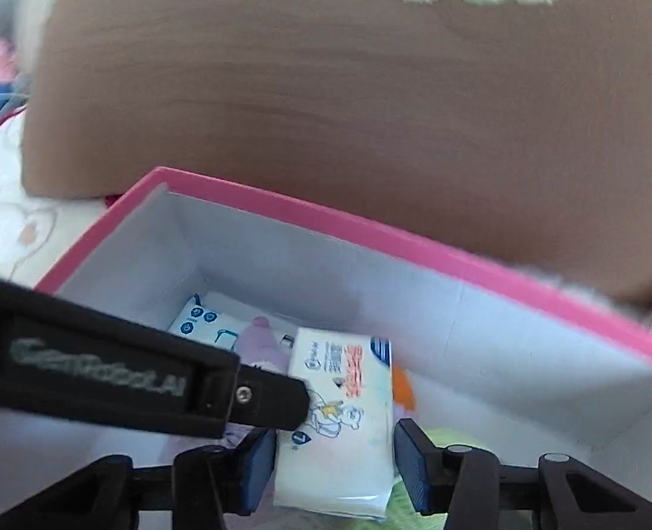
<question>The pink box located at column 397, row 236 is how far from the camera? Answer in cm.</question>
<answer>18.1</answer>
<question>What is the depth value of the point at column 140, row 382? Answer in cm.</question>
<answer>7.3</answer>
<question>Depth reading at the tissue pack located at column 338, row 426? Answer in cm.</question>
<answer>15.5</answer>
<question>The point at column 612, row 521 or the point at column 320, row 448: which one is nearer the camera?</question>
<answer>point at column 612, row 521</answer>
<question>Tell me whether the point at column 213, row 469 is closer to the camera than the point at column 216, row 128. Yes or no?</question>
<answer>yes</answer>
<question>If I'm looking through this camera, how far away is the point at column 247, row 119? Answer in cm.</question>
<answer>28.3</answer>
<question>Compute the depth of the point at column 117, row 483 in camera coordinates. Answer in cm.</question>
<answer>7.2</answer>
